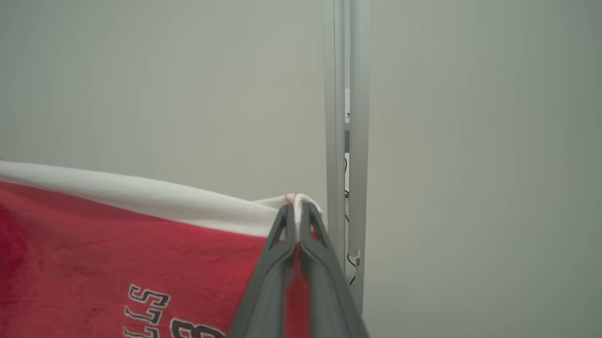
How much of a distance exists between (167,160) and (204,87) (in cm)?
19.1

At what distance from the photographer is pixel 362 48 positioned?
43.2cm

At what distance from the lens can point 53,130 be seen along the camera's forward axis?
0.625 metres

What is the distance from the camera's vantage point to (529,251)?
15.76 inches

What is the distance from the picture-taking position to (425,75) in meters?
0.416

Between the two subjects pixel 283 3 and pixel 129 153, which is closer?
pixel 283 3

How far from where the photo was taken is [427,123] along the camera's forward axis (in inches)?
16.77

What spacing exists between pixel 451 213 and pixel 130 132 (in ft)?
2.312

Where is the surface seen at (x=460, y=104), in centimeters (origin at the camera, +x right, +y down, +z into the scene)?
(25.8, -10.4, 40.7)

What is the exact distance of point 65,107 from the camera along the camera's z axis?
0.603 metres

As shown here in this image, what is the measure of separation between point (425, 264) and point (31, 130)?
1.040 metres

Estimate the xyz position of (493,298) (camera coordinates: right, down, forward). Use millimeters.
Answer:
(350, 234, 424)

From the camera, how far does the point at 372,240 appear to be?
0.478m

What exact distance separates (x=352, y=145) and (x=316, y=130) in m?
0.072

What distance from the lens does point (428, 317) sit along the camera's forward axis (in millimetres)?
463

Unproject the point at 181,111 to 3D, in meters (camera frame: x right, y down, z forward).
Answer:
(-0.263, -0.126, 0.537)

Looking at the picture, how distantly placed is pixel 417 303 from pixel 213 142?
0.535 meters

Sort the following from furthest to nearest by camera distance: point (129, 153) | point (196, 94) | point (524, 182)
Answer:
1. point (129, 153)
2. point (196, 94)
3. point (524, 182)

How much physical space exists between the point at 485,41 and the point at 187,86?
1.774 feet

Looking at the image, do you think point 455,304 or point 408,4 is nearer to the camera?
point 408,4

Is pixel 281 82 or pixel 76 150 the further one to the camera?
pixel 76 150

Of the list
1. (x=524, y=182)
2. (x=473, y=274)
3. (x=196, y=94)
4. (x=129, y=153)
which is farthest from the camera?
(x=129, y=153)

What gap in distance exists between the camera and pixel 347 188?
1.577 feet
